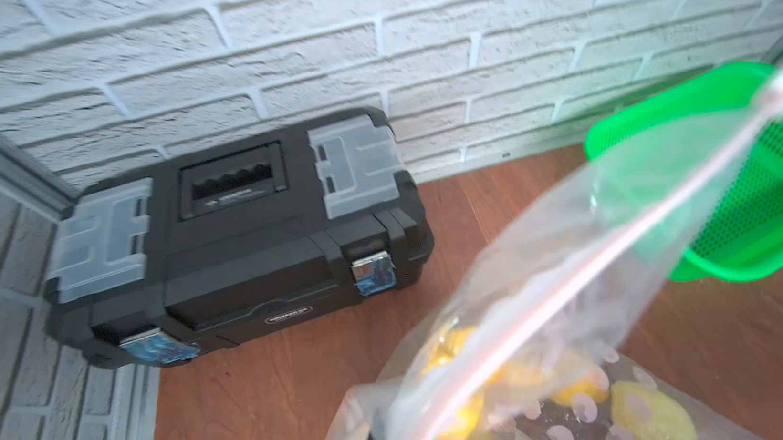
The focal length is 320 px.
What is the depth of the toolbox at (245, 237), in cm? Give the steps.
Real size: about 40.0 cm
Endpoints: (49, 301), (414, 183)
Size in the image = sqrt((414 - 49)^2 + (301 - 183)^2) = 384 px
Distance = focal length * real size / size in the image = 320 * 40.0 / 384 = 33.3 cm
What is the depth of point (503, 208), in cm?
55.3
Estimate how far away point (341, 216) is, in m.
0.358
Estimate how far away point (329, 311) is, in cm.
47.2
